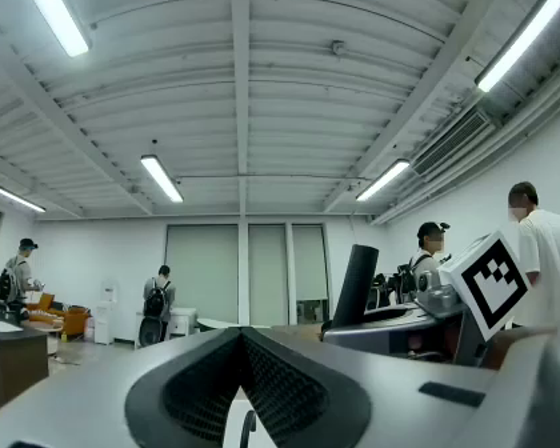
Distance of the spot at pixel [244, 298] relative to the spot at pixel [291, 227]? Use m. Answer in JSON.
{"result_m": 1.70}
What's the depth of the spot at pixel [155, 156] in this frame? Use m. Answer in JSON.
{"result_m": 1.86}
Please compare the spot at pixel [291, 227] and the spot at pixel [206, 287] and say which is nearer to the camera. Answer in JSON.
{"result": "spot at pixel [206, 287]"}
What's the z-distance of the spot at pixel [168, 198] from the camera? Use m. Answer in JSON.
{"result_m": 3.46}
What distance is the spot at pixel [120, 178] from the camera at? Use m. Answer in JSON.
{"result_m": 2.40}
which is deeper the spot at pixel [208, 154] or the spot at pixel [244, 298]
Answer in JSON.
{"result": "spot at pixel [244, 298]"}
